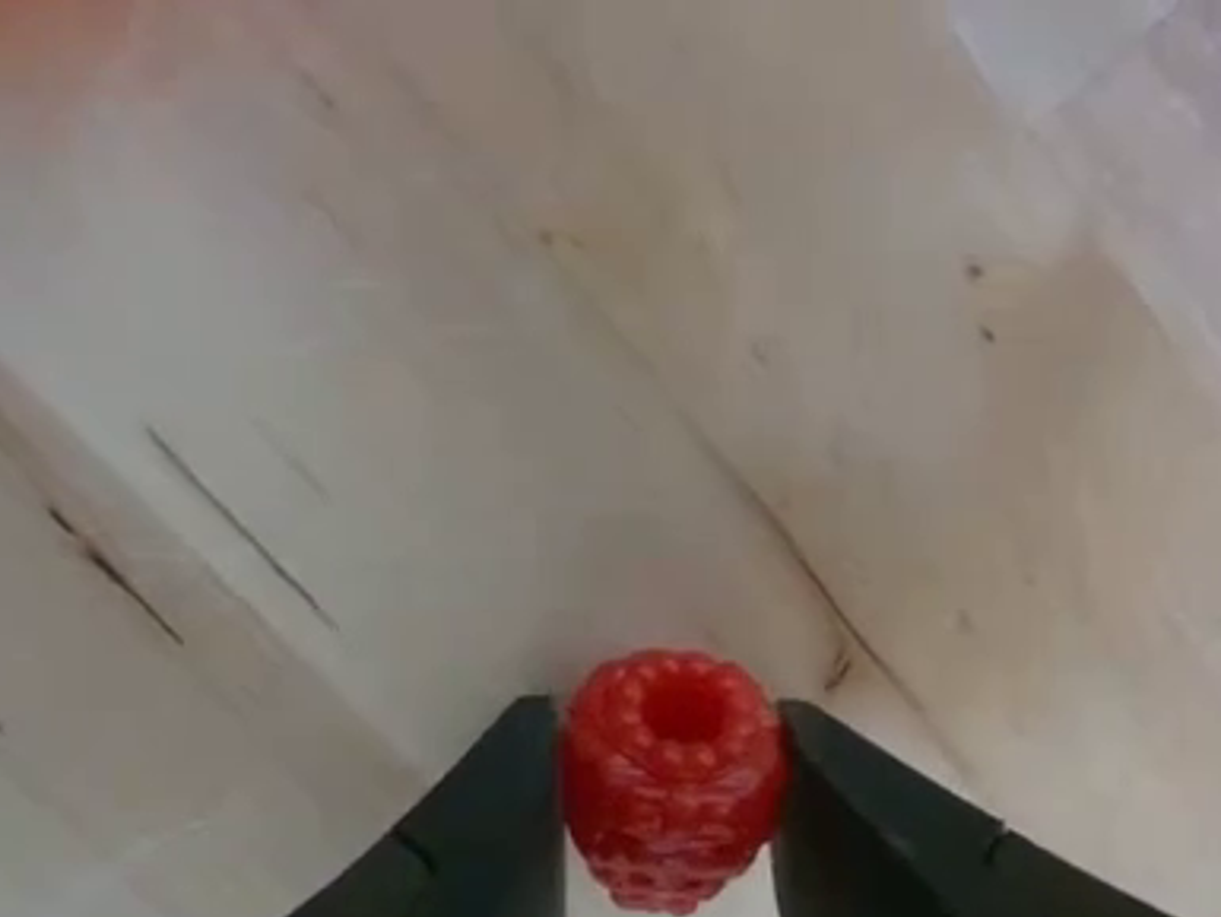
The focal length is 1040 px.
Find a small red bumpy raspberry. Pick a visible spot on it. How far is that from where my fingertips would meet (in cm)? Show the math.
Where the fingertips would meet: pixel (695, 742), depth: about 10.9 cm
Small red bumpy raspberry: pixel (670, 744), depth: about 9.9 cm
Forward = object depth - fingertip depth = 9.9 - 10.9 = -1.0 cm
Right of the fingertips: about -0.3 cm
Down from the fingertips: about -0.2 cm
Distance = sqrt(forward^2 + right^2 + down^2) = sqrt((-1.0)^2 + (-0.3)^2 + (-0.2)^2) = 1.1 cm
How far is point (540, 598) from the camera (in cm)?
10.9
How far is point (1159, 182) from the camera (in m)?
0.10
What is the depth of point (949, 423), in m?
0.11
